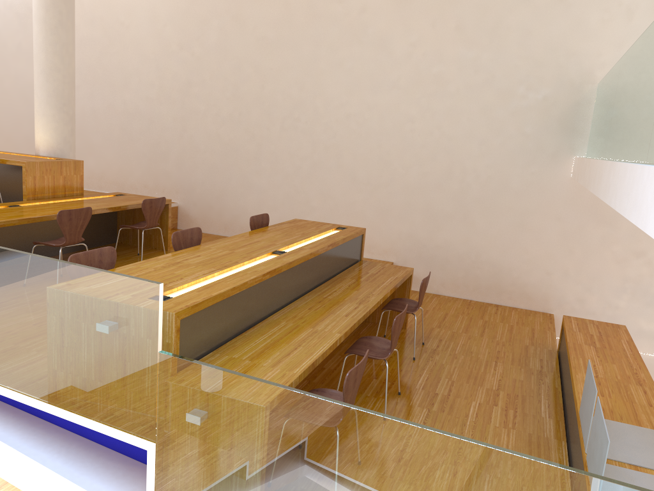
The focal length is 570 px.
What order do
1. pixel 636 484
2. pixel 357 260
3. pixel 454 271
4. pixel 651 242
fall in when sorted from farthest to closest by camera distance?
pixel 454 271
pixel 651 242
pixel 357 260
pixel 636 484

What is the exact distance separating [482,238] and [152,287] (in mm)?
4836

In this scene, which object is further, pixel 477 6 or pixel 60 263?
pixel 477 6

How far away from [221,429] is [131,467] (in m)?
0.90

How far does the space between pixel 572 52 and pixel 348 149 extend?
8.79 feet

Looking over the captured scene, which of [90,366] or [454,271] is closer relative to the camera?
[90,366]

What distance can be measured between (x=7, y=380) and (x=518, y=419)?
3.15m

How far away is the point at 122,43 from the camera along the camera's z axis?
789cm

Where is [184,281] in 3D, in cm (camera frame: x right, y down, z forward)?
(-80, 20, 318)

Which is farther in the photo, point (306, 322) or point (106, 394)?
point (306, 322)

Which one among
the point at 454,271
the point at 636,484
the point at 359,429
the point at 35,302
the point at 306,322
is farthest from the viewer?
the point at 454,271

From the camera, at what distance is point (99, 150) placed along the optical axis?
830 centimetres

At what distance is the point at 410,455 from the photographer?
2.11m

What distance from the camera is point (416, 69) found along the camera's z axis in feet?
21.5

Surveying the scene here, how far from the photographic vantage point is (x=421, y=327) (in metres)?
5.59

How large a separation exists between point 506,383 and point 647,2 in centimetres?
415

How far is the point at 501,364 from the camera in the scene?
4817 millimetres

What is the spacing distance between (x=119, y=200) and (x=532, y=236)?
4.58m

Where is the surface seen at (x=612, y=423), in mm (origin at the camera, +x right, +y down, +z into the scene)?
(1595, 992, 3160)

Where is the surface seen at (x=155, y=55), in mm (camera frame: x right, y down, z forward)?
(-2342, -2586, 7734)

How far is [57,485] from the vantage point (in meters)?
2.91

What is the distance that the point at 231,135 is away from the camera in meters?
7.52

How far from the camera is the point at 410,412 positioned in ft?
12.6
